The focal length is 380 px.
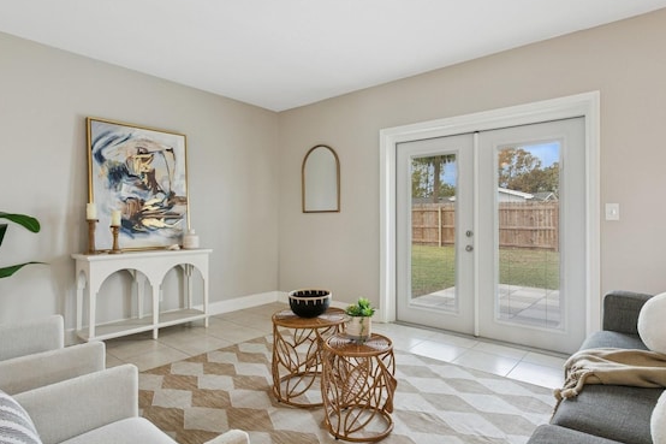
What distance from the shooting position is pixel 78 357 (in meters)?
1.50

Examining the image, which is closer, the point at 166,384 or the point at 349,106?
the point at 166,384

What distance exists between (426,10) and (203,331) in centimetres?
333

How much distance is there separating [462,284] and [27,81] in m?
4.05

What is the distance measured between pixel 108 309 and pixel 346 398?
2587 millimetres

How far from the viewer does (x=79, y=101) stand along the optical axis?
336cm

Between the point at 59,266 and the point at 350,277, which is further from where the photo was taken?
the point at 350,277

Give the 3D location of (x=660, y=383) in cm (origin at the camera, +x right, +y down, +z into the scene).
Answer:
(119, 58, 138)

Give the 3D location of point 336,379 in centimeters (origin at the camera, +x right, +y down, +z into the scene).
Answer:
(2, 85, 208)

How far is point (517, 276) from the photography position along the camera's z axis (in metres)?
3.30

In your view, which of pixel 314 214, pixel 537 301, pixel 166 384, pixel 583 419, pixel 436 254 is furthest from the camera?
pixel 314 214

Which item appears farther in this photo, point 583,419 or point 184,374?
point 184,374

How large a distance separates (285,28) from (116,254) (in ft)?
7.51

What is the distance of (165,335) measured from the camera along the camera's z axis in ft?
12.0

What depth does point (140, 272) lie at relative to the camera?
3673 millimetres

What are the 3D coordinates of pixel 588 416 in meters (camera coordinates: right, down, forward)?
(0.84, 0.64, 1.25)

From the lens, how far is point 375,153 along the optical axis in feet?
13.3

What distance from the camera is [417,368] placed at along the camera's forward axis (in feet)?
9.13

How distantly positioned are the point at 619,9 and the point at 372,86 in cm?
214

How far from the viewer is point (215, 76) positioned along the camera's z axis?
12.5ft

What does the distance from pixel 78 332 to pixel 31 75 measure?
2.13 m

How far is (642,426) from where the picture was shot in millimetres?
1177

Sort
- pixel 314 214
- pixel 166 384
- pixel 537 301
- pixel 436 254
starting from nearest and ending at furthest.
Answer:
pixel 166 384
pixel 537 301
pixel 436 254
pixel 314 214
